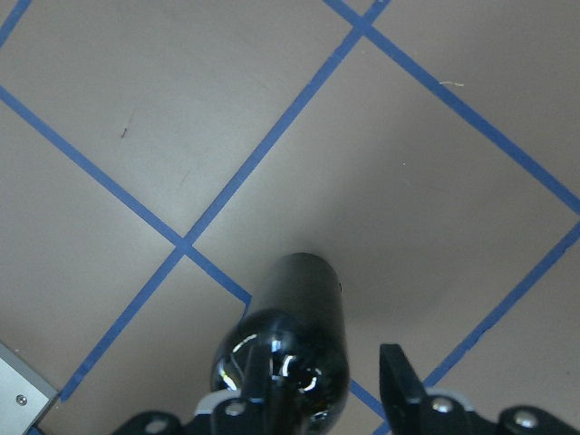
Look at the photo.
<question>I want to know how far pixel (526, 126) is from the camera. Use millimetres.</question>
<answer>335</answer>
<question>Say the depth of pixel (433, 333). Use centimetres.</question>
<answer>35.9</answer>
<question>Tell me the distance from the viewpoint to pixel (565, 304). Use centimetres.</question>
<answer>34.7</answer>
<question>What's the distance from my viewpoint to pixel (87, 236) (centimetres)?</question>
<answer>37.9</answer>
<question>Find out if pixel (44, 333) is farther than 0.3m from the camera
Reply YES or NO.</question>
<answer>YES</answer>
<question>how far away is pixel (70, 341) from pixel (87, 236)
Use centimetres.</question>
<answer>10.2</answer>
